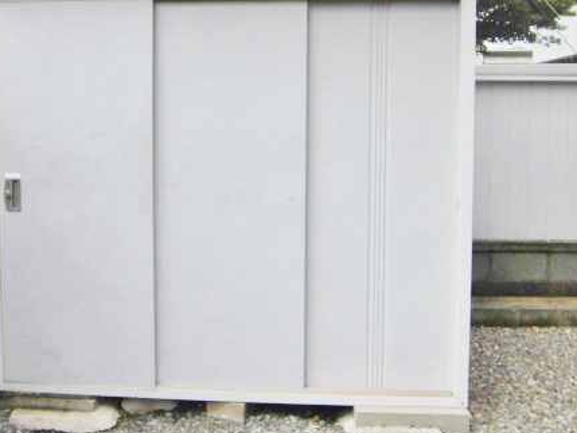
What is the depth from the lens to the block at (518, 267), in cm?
455.0
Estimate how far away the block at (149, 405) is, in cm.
319.3
